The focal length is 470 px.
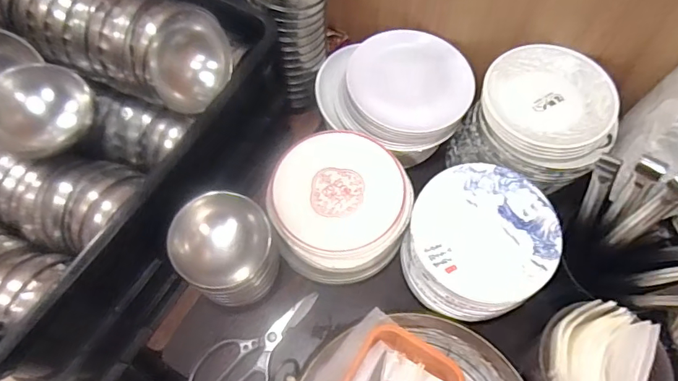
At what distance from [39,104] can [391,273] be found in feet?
1.61

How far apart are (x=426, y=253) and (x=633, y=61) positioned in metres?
0.37

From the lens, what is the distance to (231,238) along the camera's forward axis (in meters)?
0.57

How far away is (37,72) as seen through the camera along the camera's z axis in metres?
0.51

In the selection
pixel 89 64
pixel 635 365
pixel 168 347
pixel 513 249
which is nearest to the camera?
pixel 635 365

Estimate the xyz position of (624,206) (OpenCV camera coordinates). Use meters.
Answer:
(0.310, 0.018, 0.510)

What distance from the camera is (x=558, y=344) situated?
51.1 centimetres

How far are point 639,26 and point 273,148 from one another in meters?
0.52

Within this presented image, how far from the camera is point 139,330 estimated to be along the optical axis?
656 millimetres

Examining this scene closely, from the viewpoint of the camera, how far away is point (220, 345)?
0.65 m

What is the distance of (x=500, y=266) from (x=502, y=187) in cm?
10.5

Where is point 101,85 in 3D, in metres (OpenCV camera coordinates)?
(-0.277, -0.123, 0.547)

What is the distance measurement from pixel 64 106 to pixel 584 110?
629 millimetres

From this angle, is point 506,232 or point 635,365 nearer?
point 635,365

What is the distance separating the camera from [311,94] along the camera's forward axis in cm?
76.2

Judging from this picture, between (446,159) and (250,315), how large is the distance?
380 millimetres

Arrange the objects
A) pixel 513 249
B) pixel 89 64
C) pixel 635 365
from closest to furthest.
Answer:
pixel 635 365 < pixel 89 64 < pixel 513 249

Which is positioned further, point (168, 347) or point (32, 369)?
point (168, 347)

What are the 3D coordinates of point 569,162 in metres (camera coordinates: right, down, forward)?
(0.284, -0.034, 0.578)

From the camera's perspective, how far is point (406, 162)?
2.452 feet

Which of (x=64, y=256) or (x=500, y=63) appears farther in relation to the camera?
(x=500, y=63)

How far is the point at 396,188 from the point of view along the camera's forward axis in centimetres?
62.6

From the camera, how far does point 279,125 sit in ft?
2.38
